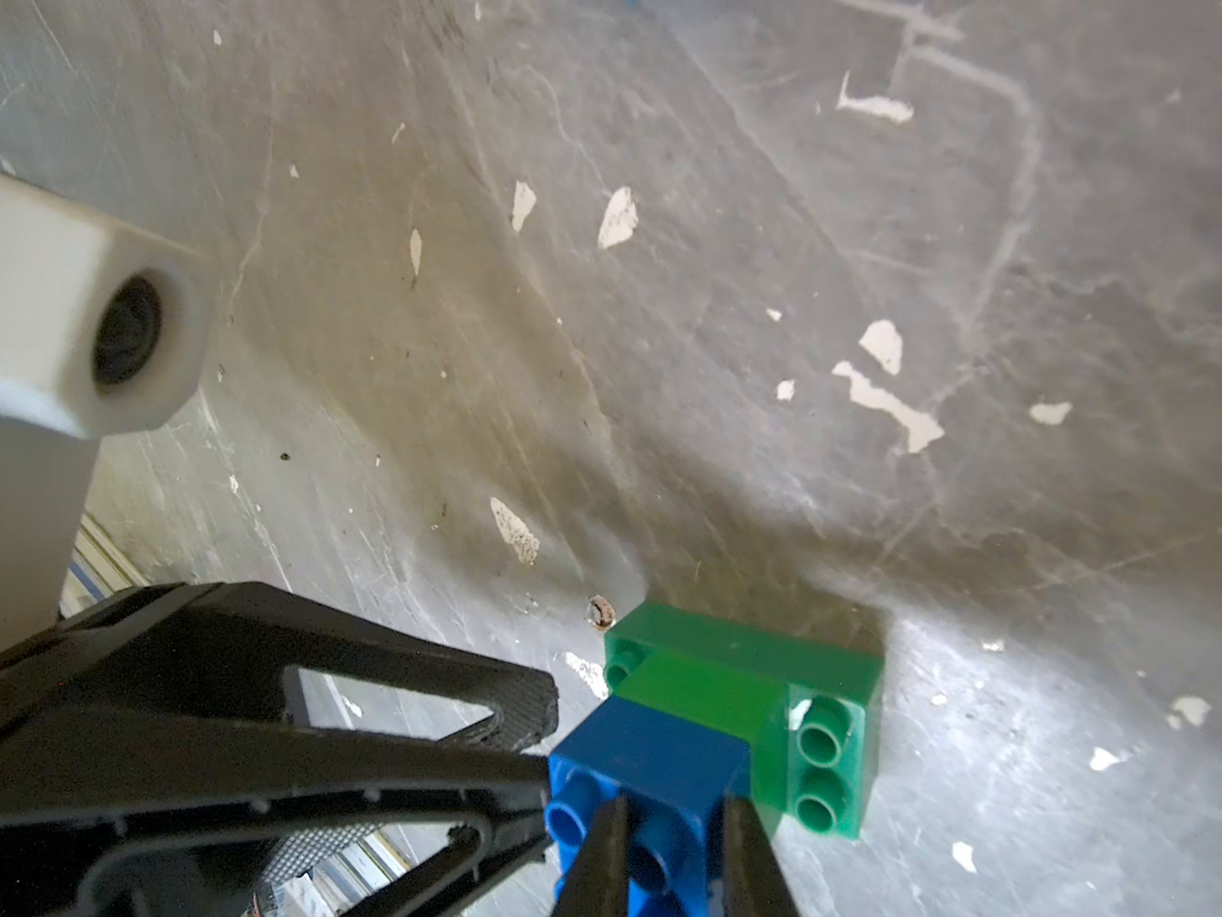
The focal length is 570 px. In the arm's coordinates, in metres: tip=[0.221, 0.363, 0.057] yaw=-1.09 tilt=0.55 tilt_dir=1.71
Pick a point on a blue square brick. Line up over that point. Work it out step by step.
Blue square brick: pixel (653, 757)
Spot straight below the gripper: (668, 830)
Gap right in the image ≈ -0.006 m
Gap up in the image ≈ 0.009 m
Image right, in the arm's axes = (cos(yaw), sin(yaw)) = (cos(-1.09), sin(-1.09)) = (0.462, -0.887)
Image up, in the arm's axes = (-sin(yaw), cos(yaw)) = (0.887, 0.462)
Move = gap right × image right + gap up × image up = -0.006 × (0.462, -0.887) + 0.009 × (0.887, 0.462) = (0.005, 0.009) m
Target = tip + move = (0.221, 0.363) + (0.005, 0.009) = (0.226, 0.372) m
Length of the move = √(0.005² + 0.009²) = 0.010 m
Lined up already (within 0.02 m)? 0.010 < 0.02, so yes
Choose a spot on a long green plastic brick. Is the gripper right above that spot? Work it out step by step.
Long green plastic brick: pixel (825, 690)
Spot straight below the gripper: (668, 830)
Gap right in the image ≈ 0.015 m
Gap up in the image ≈ 0.010 m
Image right, in the arm's axes = (cos(yaw), sin(yaw)) = (cos(-1.09), sin(-1.09)) = (0.462, -0.887)
Image up, in the arm's axes = (-sin(yaw), cos(yaw)) = (0.887, 0.462)
Move = gap right × image right + gap up × image up = 0.015 × (0.462, -0.887) + 0.010 × (0.887, 0.462) = (0.016, -0.009) m
Target = tip + move = (0.221, 0.363) + (0.016, -0.009) = (0.237, 0.354) m
Length of the move = √(0.016² + (-0.009)²) = 0.018 m
Lined up (within 0.02 m)? 0.018 < 0.02, so yes
